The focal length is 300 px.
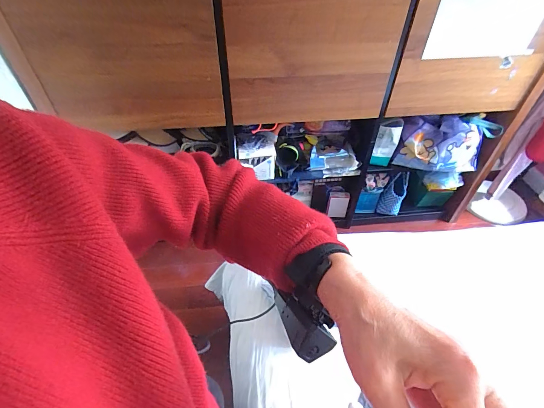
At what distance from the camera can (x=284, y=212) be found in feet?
0.91

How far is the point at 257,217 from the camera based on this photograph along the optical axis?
288 mm

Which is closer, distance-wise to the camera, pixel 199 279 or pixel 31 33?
pixel 31 33

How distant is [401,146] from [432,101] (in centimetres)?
29.6

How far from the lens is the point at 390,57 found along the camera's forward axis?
3.586 feet

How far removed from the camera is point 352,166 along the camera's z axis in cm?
147.8

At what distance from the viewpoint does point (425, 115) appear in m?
1.35

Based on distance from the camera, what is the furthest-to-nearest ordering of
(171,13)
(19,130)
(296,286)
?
(171,13), (296,286), (19,130)

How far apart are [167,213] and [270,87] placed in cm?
98.7

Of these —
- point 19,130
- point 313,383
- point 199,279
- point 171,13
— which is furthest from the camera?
point 199,279

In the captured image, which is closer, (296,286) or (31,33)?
(296,286)

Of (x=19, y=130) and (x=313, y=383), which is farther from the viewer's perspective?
(x=313, y=383)

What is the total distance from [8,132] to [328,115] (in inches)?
46.04

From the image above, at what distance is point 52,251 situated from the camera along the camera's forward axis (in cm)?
17.3

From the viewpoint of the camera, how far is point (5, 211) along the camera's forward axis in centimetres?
16.2

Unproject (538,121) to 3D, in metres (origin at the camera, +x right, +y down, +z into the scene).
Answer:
(1.328, -0.412, 1.483)

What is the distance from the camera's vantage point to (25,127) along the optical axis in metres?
0.18

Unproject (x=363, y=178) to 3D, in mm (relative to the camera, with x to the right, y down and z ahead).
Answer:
(497, -136, 1621)

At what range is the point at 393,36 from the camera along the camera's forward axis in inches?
40.89

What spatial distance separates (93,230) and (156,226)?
91mm

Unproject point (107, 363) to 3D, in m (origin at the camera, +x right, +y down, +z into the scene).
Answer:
(-0.100, 0.097, 0.181)

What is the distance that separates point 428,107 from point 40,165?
55.27 inches

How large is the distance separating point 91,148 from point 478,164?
1.78 metres
